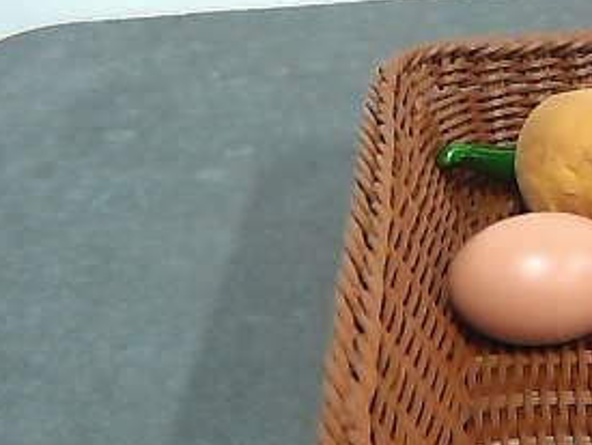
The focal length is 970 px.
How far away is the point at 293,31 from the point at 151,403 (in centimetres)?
40.1

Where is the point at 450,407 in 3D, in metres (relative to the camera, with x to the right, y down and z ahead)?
(0.046, 0.055, 0.285)

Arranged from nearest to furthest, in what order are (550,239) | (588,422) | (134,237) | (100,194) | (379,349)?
(379,349), (588,422), (550,239), (134,237), (100,194)

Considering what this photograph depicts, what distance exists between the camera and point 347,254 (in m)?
0.288

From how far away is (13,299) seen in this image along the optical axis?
407 mm

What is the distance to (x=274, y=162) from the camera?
49.6 centimetres

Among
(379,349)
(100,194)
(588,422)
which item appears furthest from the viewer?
(100,194)

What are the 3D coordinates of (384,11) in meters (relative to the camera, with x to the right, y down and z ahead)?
(0.063, -0.148, 0.700)

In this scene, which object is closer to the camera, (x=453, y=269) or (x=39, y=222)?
(x=453, y=269)

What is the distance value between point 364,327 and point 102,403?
0.126 m

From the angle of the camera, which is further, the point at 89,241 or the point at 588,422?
the point at 89,241

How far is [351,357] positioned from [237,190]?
239 millimetres

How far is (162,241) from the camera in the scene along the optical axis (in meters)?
0.436

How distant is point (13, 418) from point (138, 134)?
0.786 ft

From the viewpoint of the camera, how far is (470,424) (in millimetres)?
289

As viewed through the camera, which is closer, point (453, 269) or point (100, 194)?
point (453, 269)

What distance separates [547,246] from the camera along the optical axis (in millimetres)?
303

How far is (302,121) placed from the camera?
538mm

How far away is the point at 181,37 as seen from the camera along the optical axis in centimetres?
69.7

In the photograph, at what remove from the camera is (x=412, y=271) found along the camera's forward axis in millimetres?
307

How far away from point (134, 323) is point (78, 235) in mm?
84

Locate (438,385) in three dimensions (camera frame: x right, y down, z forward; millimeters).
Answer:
(42, 48, 284)

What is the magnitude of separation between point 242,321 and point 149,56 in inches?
13.45
